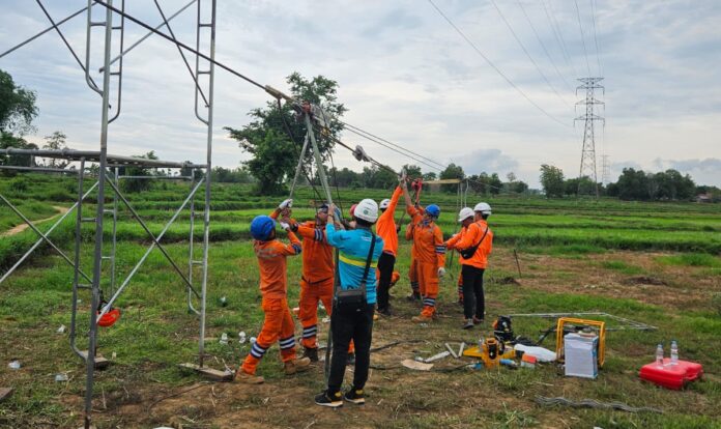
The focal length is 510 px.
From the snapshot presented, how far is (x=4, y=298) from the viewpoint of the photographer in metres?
9.48

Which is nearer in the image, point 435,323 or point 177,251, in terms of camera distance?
point 435,323

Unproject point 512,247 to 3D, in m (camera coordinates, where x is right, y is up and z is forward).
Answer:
(6.61, -1.42, 22.41)

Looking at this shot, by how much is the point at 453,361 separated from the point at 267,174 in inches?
1613

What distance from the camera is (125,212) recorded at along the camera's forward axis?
94.2ft

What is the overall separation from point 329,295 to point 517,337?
10.9ft

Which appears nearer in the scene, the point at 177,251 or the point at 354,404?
the point at 354,404

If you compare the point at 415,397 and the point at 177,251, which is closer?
the point at 415,397

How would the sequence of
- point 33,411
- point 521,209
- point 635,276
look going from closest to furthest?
point 33,411 → point 635,276 → point 521,209

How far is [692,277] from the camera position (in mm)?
16031

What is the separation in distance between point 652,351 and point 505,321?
2.40 meters

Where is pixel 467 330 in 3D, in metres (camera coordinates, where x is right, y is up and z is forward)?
(1.89, -2.04, 9.06)

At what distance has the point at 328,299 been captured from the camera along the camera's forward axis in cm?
713

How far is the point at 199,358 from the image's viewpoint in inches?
256

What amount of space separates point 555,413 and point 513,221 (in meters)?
29.4

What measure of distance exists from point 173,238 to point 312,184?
52.0 feet

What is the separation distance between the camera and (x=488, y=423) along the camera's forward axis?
5312mm

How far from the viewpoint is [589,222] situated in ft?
114

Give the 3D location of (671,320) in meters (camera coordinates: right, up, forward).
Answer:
(6.12, -2.09, 10.11)

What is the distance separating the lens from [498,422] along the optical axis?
5316 millimetres

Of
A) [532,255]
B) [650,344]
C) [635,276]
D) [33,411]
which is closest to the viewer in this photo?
[33,411]

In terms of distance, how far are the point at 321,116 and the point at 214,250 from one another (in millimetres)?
12355

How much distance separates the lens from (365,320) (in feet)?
18.9
